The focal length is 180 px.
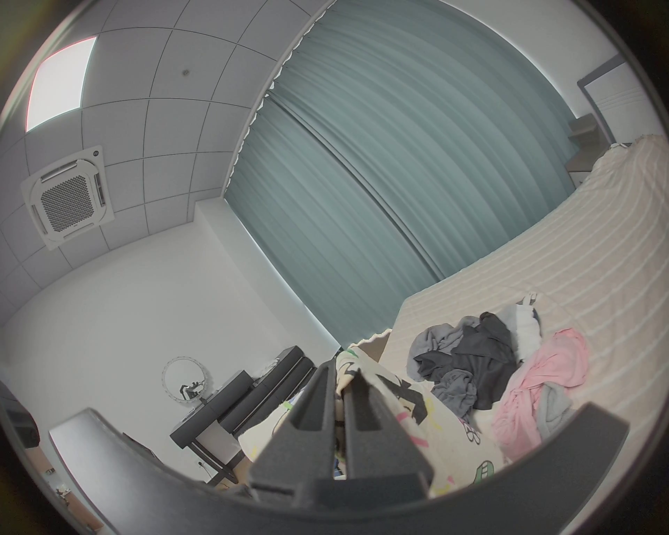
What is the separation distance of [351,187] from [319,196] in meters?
0.35

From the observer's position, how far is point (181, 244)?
2055 millimetres

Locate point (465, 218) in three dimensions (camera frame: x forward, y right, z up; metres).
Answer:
(1.107, 0.958, 0.356)

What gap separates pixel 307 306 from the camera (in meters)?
2.36

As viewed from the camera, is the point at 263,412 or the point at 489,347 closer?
the point at 489,347

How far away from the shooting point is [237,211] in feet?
7.87

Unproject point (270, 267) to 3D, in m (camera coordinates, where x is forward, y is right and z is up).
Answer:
(2.374, -0.866, 0.003)

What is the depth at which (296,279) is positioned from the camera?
2.26 m

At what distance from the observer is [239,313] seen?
7.065ft

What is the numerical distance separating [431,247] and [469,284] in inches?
21.29

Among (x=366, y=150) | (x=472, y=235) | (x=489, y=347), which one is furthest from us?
(x=366, y=150)

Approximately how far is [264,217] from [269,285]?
0.87 metres

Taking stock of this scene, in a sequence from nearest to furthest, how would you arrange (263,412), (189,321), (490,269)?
(490,269) → (263,412) → (189,321)

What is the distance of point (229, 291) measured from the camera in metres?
2.21

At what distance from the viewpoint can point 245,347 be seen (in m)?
1.99

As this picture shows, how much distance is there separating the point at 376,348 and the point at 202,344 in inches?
78.24

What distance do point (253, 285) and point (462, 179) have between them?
2324mm

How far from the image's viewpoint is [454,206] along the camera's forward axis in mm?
1120

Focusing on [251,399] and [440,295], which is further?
[251,399]

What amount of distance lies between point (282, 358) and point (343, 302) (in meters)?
0.96

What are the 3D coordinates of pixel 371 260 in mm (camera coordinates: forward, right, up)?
(1631, 342, 66)

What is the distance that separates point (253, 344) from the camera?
6.750 ft
